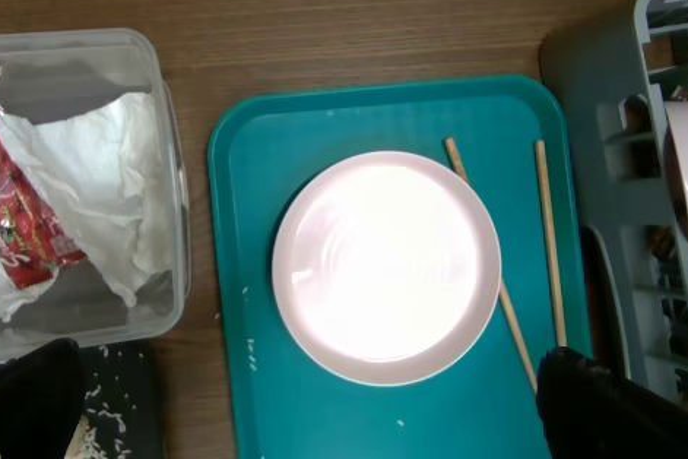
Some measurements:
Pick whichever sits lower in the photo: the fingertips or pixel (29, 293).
The fingertips.
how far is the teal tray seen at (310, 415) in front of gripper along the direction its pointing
198 mm.
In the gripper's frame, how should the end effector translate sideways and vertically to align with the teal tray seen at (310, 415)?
Left 3 mm; down 258 mm.
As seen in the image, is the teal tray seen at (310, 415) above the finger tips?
No.
